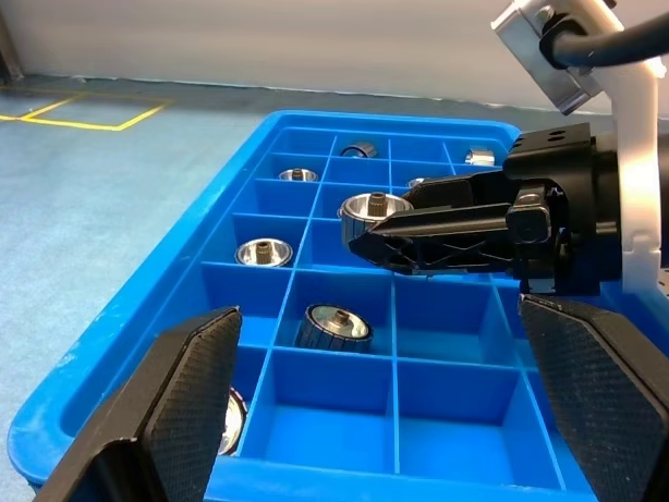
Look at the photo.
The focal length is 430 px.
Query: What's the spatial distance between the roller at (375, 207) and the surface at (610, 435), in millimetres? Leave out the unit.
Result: 169
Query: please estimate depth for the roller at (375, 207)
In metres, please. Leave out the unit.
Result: 0.228
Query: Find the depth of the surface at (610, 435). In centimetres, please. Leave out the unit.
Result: 6.9
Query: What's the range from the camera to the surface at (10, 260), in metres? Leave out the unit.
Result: 0.284
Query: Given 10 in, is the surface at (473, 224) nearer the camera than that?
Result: yes
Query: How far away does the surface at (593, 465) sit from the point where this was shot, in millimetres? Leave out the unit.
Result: 75
